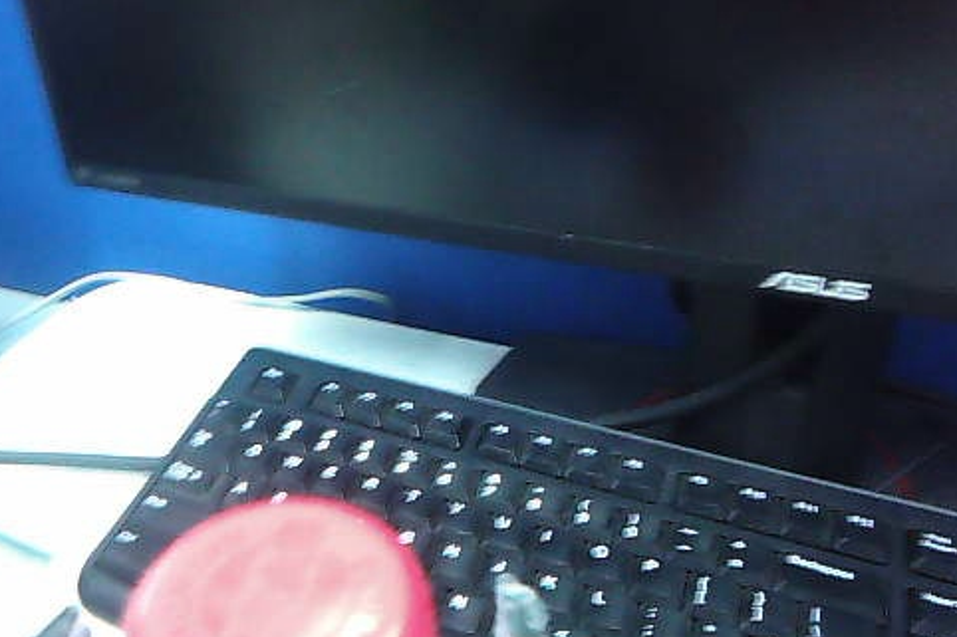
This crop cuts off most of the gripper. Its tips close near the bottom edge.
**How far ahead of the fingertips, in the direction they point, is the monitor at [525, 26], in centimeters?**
22.6 cm.

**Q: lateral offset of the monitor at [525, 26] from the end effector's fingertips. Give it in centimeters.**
Right: 5.1 cm.

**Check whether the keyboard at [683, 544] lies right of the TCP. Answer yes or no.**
Yes.

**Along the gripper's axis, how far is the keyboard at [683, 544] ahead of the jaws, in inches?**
7.0 in.

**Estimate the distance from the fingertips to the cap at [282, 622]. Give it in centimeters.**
0.6 cm.

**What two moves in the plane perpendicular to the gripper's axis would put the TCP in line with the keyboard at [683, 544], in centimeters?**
Right: 12.1 cm, down: 18.8 cm.

